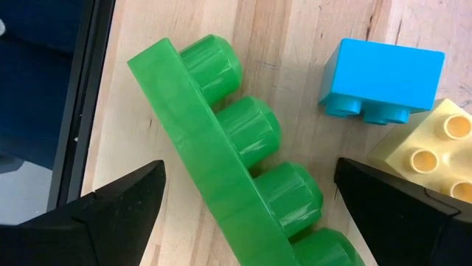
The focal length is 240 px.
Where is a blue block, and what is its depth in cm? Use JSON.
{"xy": [380, 82], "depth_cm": 7.4}
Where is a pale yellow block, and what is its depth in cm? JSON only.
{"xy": [428, 148], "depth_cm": 8.1}
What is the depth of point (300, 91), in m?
0.108
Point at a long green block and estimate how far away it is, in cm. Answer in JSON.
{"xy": [236, 170], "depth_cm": 8.1}
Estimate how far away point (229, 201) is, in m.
0.080
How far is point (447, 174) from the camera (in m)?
0.080
